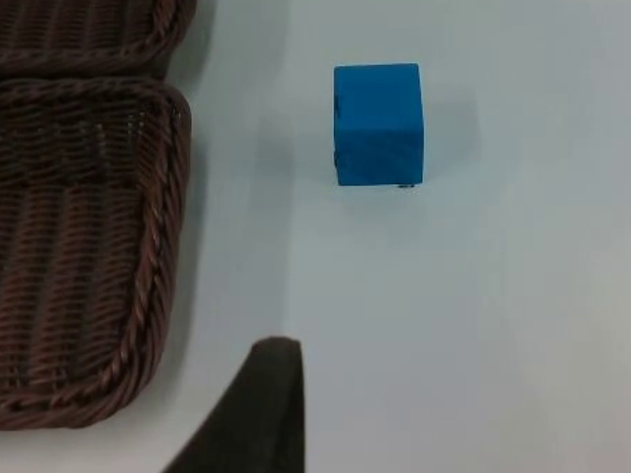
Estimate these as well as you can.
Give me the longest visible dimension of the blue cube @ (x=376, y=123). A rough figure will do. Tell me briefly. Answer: Roughly 7 cm.
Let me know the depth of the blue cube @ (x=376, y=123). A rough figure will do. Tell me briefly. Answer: Around 45 cm.
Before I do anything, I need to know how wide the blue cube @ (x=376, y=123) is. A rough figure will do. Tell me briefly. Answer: Roughly 5 cm.
